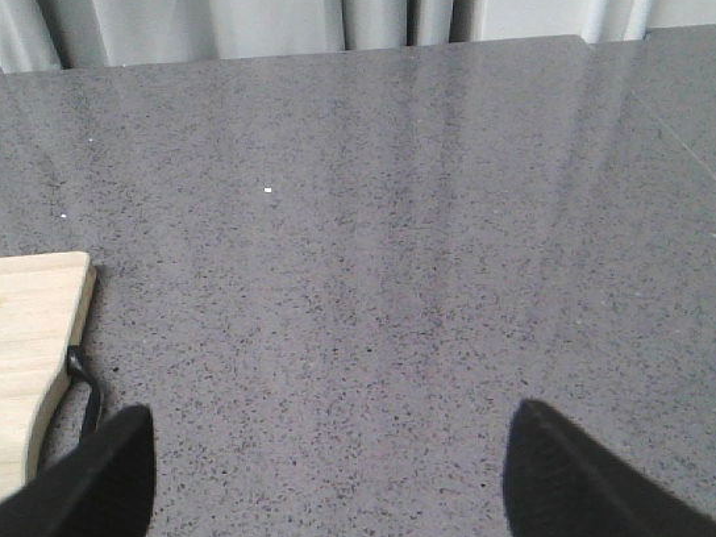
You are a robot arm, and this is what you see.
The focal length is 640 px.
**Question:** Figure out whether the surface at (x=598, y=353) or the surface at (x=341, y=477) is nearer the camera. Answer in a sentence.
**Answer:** Of the surface at (x=341, y=477) and the surface at (x=598, y=353), the camera is closer to the surface at (x=341, y=477).

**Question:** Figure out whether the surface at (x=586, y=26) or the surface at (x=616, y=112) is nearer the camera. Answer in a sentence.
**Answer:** Of the surface at (x=616, y=112) and the surface at (x=586, y=26), the camera is closer to the surface at (x=616, y=112).

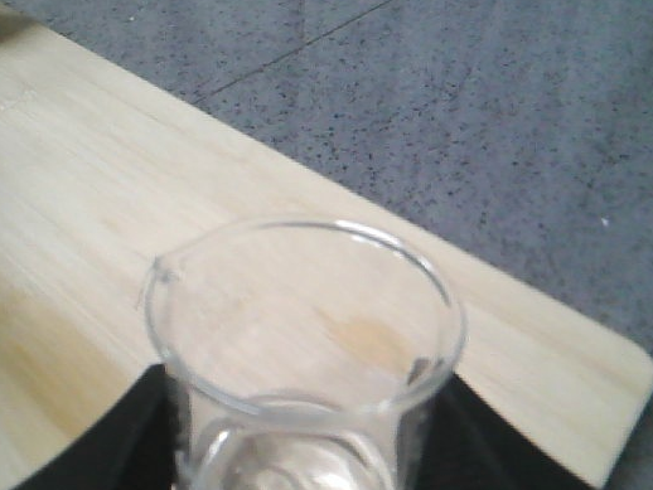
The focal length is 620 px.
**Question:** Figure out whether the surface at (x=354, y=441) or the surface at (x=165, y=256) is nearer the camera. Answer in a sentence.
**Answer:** Of the surface at (x=165, y=256) and the surface at (x=354, y=441), the camera is closer to the surface at (x=354, y=441).

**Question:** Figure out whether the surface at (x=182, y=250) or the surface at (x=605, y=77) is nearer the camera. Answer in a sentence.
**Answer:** Of the surface at (x=605, y=77) and the surface at (x=182, y=250), the camera is closer to the surface at (x=182, y=250).

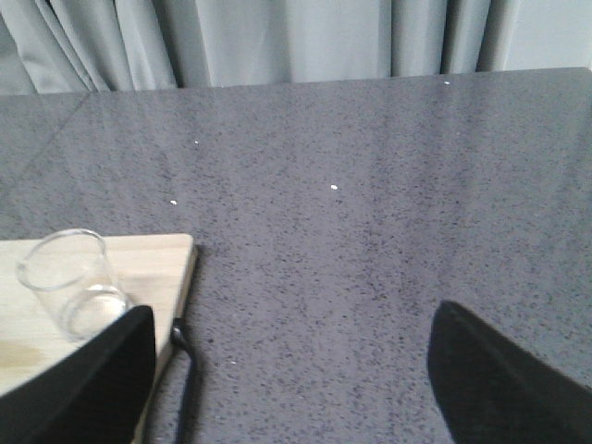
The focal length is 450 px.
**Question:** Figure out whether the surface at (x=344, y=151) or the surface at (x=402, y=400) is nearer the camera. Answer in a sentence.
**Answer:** Of the surface at (x=402, y=400) and the surface at (x=344, y=151), the camera is closer to the surface at (x=402, y=400).

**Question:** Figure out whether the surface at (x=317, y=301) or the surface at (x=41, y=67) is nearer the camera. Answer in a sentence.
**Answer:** Of the surface at (x=41, y=67) and the surface at (x=317, y=301), the camera is closer to the surface at (x=317, y=301).

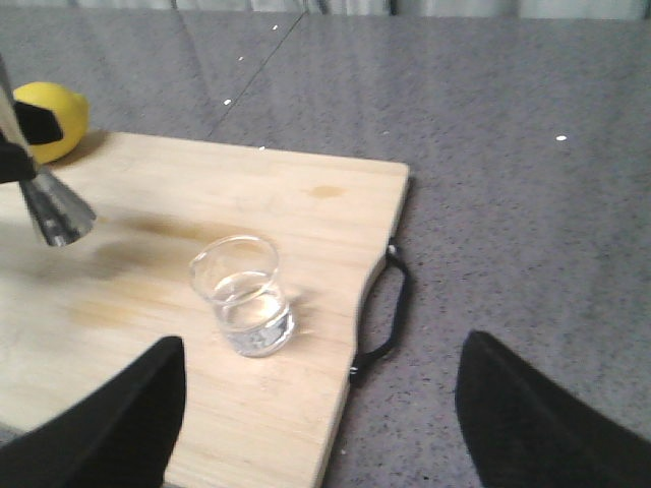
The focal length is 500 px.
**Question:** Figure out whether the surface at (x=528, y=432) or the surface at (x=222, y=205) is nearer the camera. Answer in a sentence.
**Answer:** Of the surface at (x=222, y=205) and the surface at (x=528, y=432), the camera is closer to the surface at (x=528, y=432).

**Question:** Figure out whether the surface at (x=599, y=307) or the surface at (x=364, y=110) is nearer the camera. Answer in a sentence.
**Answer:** Of the surface at (x=364, y=110) and the surface at (x=599, y=307), the camera is closer to the surface at (x=599, y=307).

